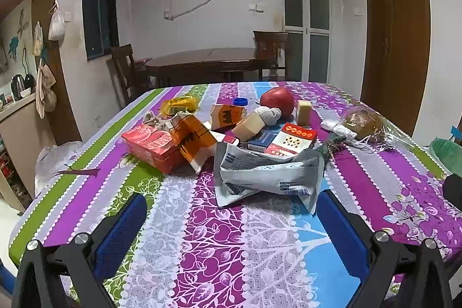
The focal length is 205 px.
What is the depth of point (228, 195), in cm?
24.6
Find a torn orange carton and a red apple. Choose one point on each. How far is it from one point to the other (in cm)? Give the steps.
Torn orange carton: at (194, 138), depth: about 30.1 cm
Red apple: at (277, 101), depth: about 43.0 cm
Difference across the image: about 17.3 cm
Depth difference = 43.0 - 30.1 = 12.9 cm
Total distance = sqrt(difference across the image^2 + depth difference^2) = sqrt(17.3^2 + 12.9^2) = 21.6 cm
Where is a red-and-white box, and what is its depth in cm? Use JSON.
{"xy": [294, 139], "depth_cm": 30.4}
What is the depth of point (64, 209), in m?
0.216
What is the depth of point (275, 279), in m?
0.151
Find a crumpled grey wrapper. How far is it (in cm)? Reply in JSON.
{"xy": [266, 176], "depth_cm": 22.7}
